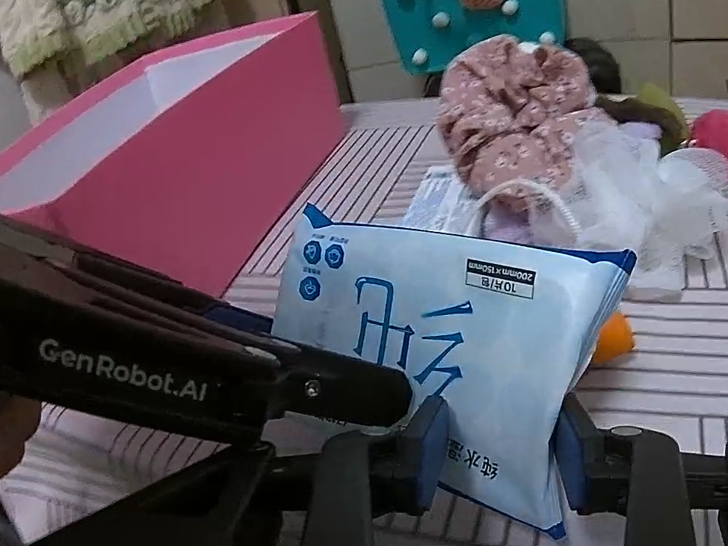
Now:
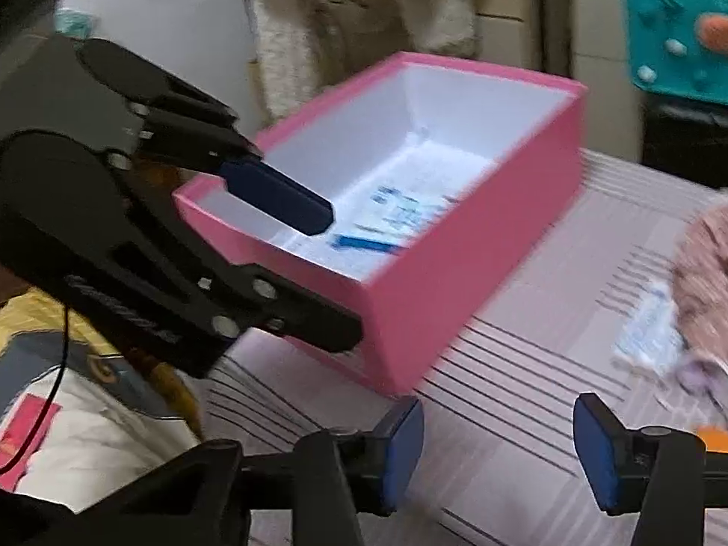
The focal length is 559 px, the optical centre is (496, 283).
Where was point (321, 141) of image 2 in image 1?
[63, 157]
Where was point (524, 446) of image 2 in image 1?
hidden
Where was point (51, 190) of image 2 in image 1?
moved
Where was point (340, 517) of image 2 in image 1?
on the gripper
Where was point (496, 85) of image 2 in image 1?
[231, 51]
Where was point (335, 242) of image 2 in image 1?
hidden
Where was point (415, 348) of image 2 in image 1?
hidden
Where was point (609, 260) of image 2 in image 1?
[383, 177]
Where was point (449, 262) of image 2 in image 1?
[172, 191]
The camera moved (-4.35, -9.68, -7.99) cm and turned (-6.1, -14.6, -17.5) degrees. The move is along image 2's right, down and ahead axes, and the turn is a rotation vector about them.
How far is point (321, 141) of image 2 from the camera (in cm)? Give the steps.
Match in image 1: (63, 157)
Lens distortion: too large to triangulate
Depth ≈ 46.9 cm
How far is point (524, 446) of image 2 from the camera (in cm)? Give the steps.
Match in image 1: hidden, so can't triangulate
Depth ≈ 32.4 cm
